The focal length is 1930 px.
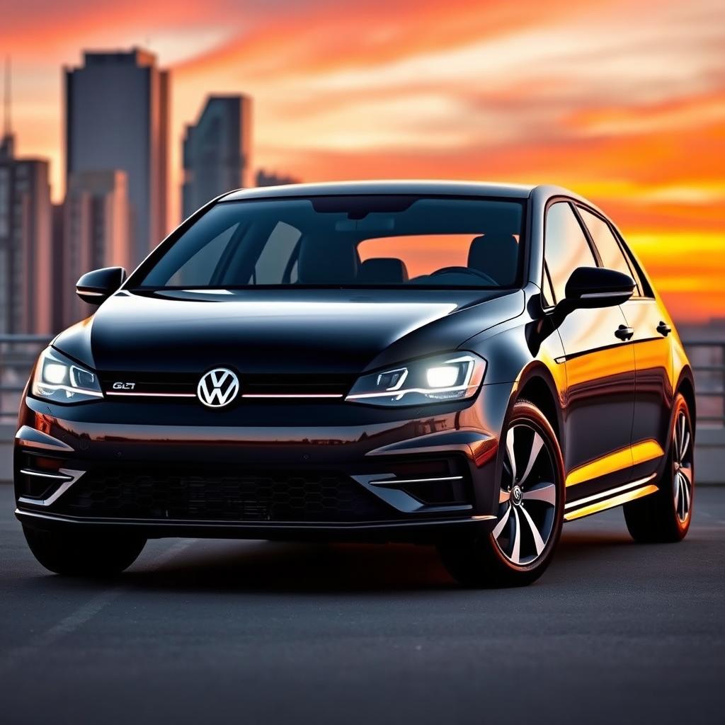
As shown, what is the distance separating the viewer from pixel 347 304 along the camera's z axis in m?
7.85

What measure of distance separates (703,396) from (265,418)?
11.1m

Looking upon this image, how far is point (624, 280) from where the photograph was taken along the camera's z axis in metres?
8.27

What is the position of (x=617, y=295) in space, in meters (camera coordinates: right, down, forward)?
(1.11, -0.29, 8.41)

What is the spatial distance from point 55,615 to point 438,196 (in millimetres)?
3014

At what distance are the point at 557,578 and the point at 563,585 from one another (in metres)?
0.30

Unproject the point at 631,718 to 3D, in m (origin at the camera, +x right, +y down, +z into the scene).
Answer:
(0.70, 0.92, 5.01)

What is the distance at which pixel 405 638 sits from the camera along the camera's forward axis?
20.8ft

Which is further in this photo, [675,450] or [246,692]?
[675,450]

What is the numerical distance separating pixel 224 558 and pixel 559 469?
191cm

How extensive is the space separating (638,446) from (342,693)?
4.33 m

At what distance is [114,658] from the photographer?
5.94 meters

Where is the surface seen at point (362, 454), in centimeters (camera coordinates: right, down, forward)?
(0, 34, 718)

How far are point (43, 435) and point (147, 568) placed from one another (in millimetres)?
1201

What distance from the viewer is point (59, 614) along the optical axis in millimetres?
6988

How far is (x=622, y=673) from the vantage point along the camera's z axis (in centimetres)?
567

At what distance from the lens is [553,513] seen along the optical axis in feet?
26.2

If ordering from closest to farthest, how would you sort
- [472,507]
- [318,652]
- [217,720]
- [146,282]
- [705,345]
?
[217,720] < [318,652] < [472,507] < [146,282] < [705,345]

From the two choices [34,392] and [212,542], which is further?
[212,542]

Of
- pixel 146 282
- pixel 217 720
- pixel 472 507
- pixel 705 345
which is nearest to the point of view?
pixel 217 720

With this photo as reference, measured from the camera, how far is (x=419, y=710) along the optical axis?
5105mm

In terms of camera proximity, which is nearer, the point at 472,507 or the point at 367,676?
the point at 367,676

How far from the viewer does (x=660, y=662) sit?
19.3 feet
